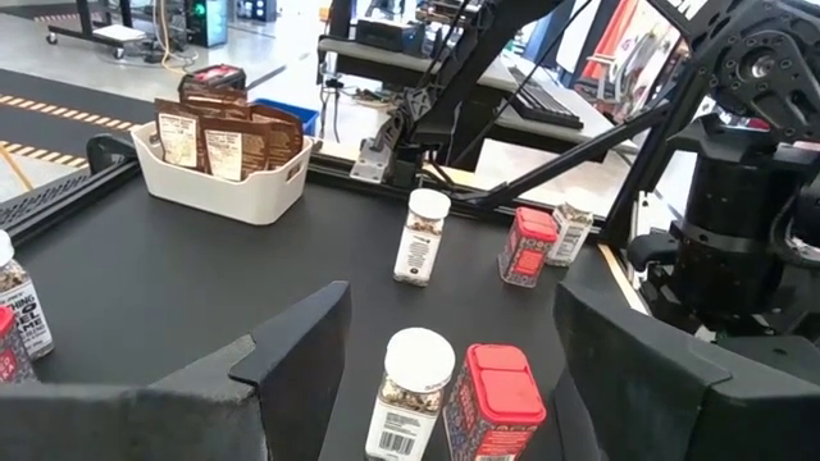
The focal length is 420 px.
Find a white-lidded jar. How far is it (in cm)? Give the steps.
Position in the image: (428, 211)
Edge pixels: (410, 284), (432, 190)
Apparent size = √((432 − 410)² + (284 − 190)²) = 97 px
Physical size ≈ 11.3 cm
Distance = focal length × physical size ÷ apparent size = 420 × 11.3 ÷ 97 = 48.9 cm
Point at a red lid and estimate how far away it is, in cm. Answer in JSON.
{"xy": [510, 405], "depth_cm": 28.1}
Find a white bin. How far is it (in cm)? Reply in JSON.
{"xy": [251, 200], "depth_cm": 50.6}
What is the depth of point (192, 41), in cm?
436.6
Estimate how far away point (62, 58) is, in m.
3.326
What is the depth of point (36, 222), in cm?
42.8
